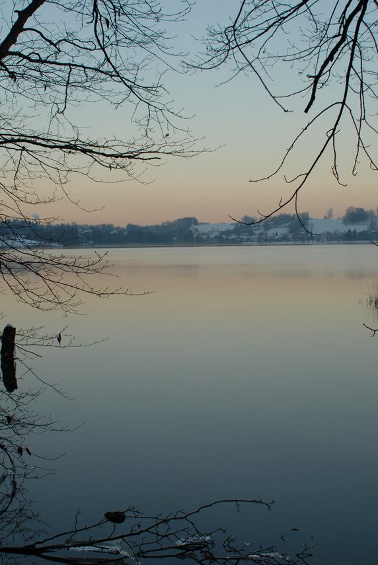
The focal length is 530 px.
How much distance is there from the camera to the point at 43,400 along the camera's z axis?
7800mm

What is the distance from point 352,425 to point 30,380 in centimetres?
526

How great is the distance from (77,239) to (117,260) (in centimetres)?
4688

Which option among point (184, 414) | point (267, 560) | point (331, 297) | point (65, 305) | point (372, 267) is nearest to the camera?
point (267, 560)

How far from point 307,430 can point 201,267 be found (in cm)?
3199

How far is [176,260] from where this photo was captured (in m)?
51.1

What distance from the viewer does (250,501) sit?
4.47 m

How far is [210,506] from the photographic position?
14.5 ft

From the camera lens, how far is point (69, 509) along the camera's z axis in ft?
14.7

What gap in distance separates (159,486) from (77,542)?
110 cm

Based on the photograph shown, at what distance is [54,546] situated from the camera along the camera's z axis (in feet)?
12.4

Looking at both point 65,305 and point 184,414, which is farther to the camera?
point 184,414

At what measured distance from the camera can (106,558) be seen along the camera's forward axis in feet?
12.3

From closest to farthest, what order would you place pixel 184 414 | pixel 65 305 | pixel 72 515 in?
pixel 72 515, pixel 65 305, pixel 184 414

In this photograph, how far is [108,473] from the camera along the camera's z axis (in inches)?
202

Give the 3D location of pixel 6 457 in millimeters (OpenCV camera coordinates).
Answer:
(-1876, 1805, 5521)

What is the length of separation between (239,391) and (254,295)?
12317 millimetres

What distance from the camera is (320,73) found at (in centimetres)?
239

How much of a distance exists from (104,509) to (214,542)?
3.35 ft

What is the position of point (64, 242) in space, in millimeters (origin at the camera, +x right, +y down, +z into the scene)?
(-1051, -341, 4477)

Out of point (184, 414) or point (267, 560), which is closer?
point (267, 560)

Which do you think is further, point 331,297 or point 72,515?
point 331,297

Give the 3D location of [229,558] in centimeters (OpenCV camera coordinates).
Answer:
(28, 190, 369)
